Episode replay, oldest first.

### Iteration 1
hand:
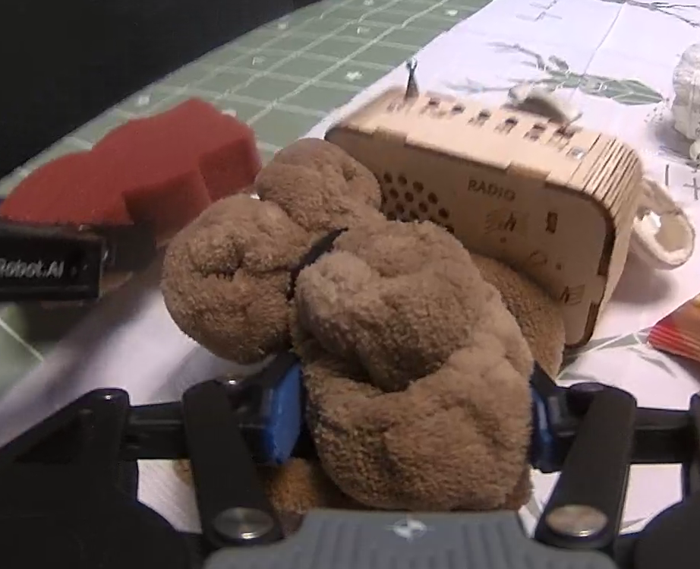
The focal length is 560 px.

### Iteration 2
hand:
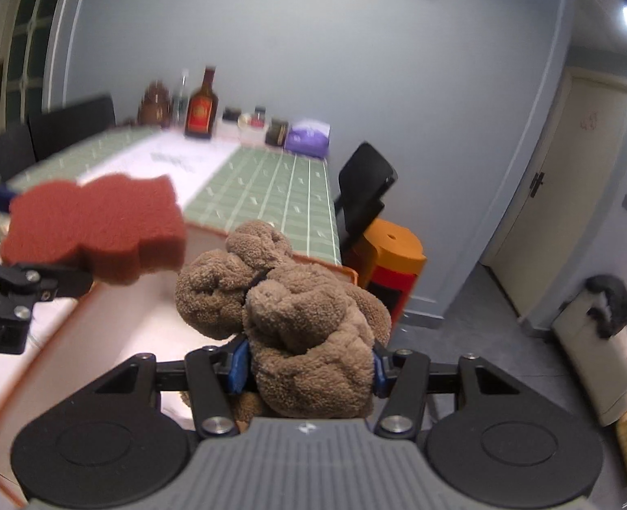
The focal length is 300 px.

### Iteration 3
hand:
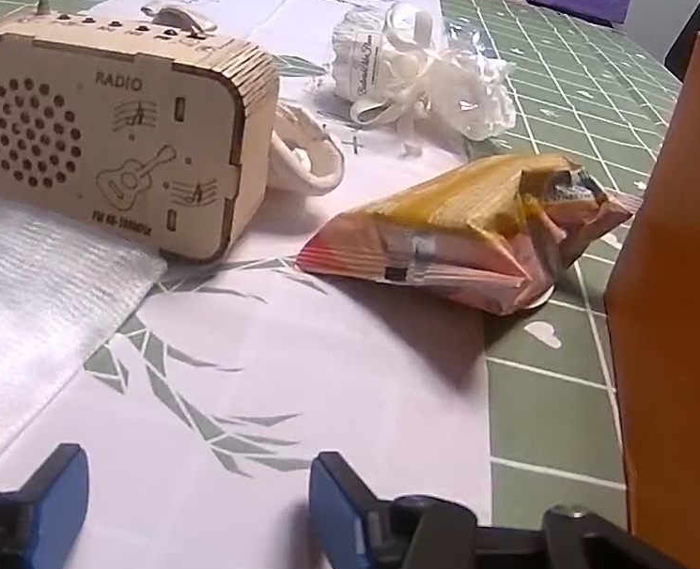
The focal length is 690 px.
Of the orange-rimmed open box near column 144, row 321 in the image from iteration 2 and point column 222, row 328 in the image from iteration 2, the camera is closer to point column 222, row 328 in the image from iteration 2.
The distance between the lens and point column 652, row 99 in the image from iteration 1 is 13.9 inches.
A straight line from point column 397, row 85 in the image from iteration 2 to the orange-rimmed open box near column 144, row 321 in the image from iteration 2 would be 43.4 inches long.
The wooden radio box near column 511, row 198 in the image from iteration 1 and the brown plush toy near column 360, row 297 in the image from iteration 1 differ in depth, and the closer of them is the brown plush toy.
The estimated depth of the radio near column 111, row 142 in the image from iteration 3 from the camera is 8.7 inches.
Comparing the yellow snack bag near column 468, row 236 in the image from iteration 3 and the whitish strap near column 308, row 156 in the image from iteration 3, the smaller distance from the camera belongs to the yellow snack bag.
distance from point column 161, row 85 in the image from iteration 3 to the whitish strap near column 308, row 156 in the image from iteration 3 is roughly 3.1 inches
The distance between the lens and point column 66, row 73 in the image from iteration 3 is 8.4 inches.
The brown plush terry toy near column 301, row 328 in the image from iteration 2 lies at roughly 4.2 inches from the camera.
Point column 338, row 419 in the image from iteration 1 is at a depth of 4.3 inches.
